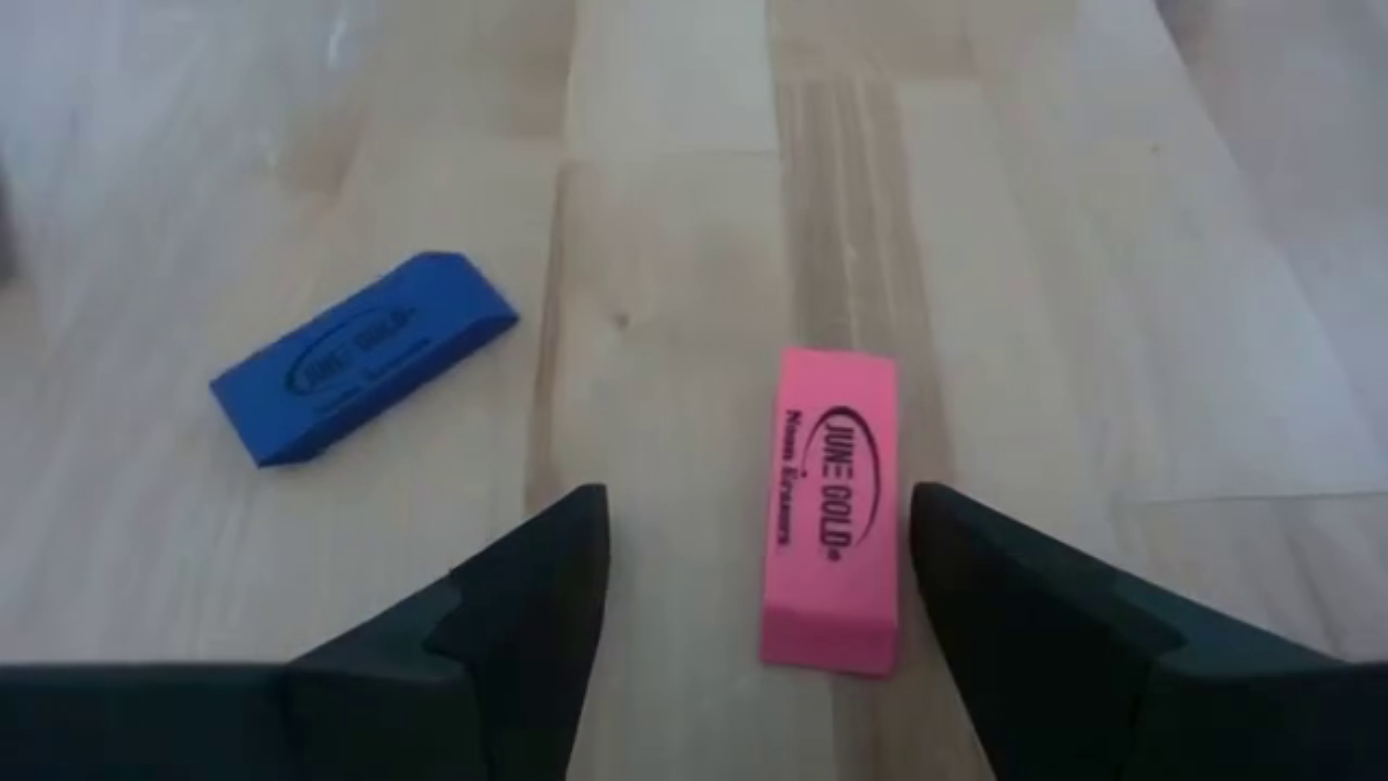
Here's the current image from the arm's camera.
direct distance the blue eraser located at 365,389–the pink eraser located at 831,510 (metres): 0.079
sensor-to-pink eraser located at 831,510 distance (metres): 0.103
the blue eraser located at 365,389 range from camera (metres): 0.117
